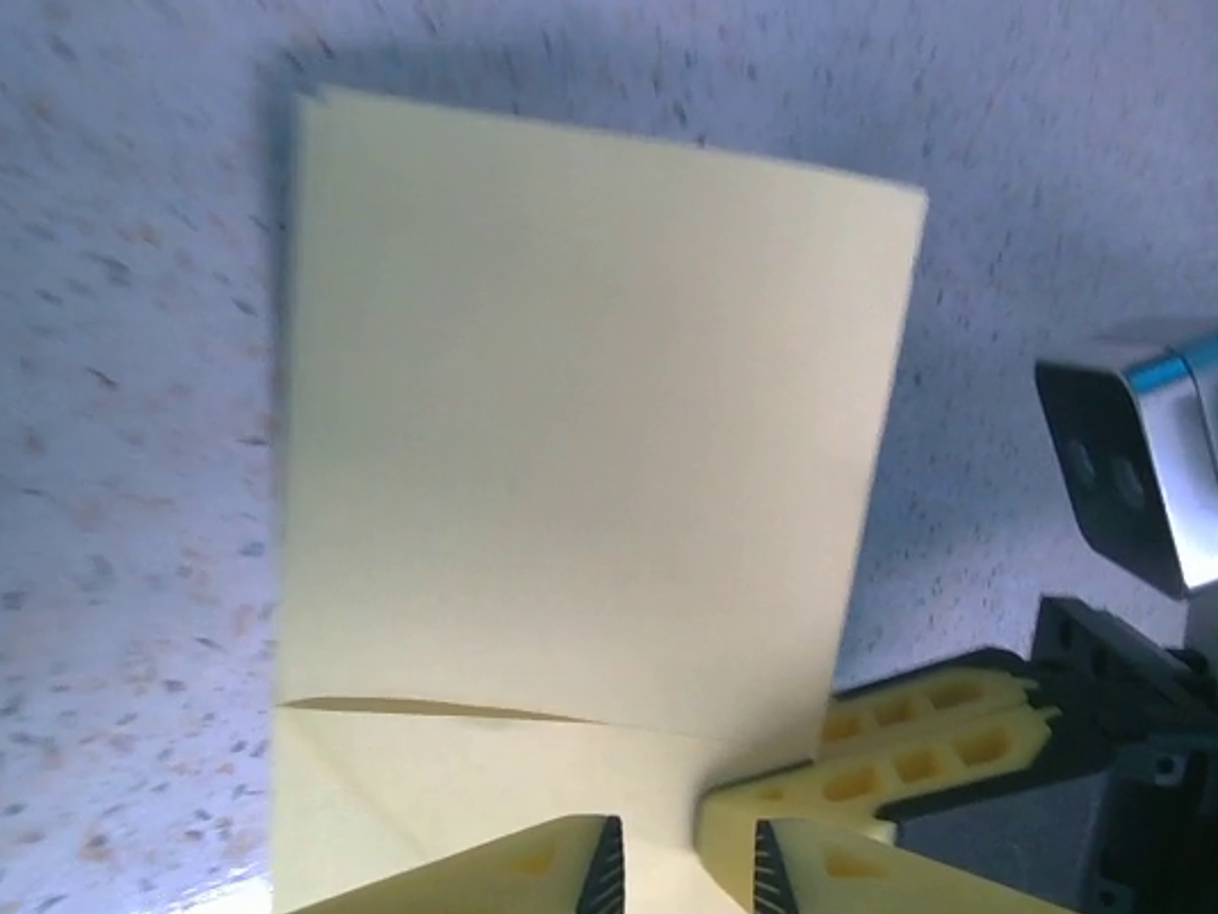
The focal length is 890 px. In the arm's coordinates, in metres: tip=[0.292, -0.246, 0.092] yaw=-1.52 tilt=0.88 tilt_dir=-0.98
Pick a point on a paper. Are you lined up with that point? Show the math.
Paper: pixel (594, 361)
Going straight down, the gripper lands at: (350, 712)
Error right in the picture: about 0.029 m
Error up in the picture: about 0.059 m
Picture right, in the arm's axes = (cos(yaw), sin(yaw)) = (cos(-1.52), sin(-1.52)) = (0.051, -0.999)
Picture up, in the arm's axes = (-sin(yaw), cos(yaw)) = (0.999, 0.051)
Move = error right * picture right + error up * picture up = 0.029 * (0.051, -0.999) + 0.059 * (0.999, 0.051) = (0.060, -0.026) m
Target = tip + move = (0.292, -0.246) + (0.060, -0.026) = (0.352, -0.272) m
Length of the move = sqrt(0.060^2 + (-0.026)^2) = 0.065 m
Lined up (within 0.02 m)? 0.065 >= 0.02, so no
